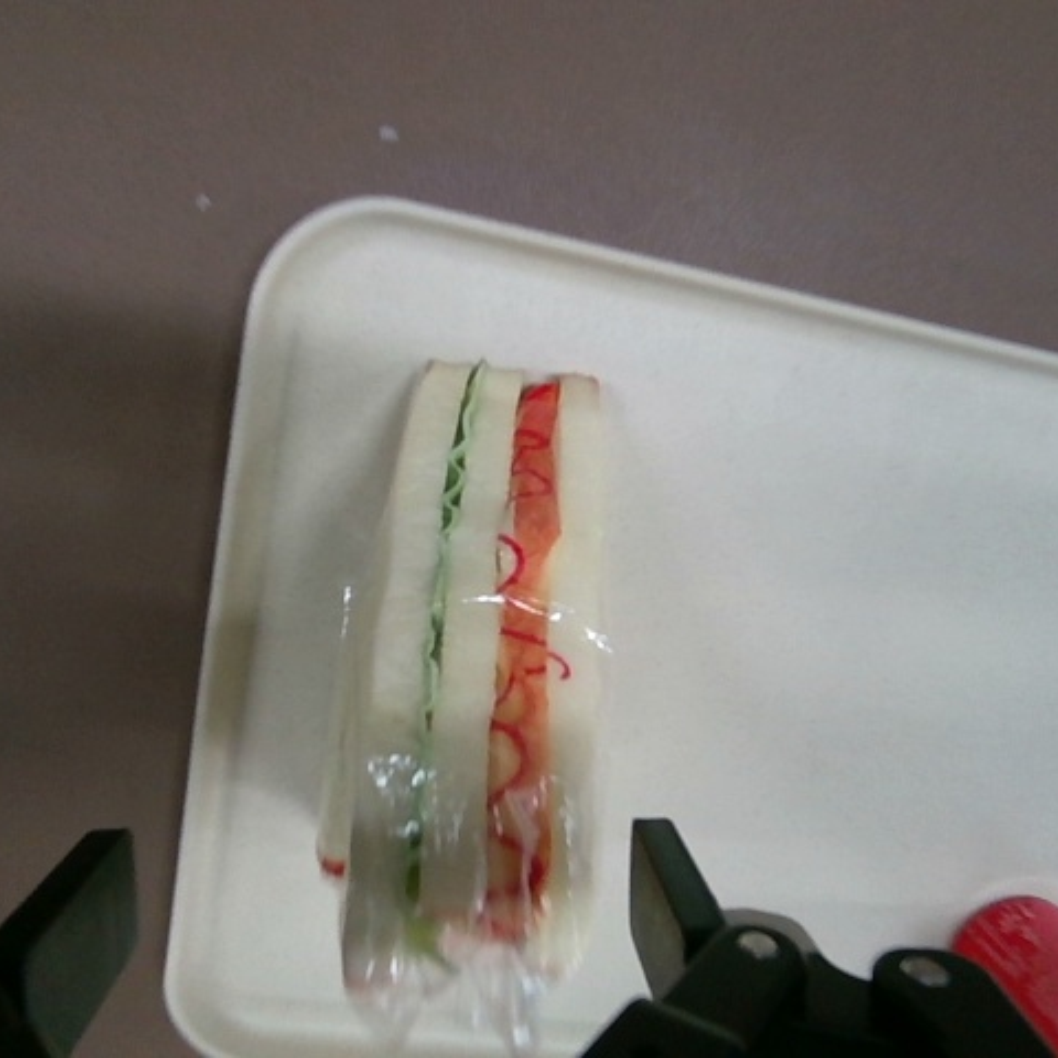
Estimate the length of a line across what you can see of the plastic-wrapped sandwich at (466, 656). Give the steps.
True span ≈ 14.4 cm
Opposite edges: (449, 974), (483, 364)
Span in pixels = √((483 - 449)² + (974 - 364)²) = 611 px
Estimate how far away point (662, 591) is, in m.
0.253
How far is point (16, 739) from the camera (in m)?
0.246
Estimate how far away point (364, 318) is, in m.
0.226
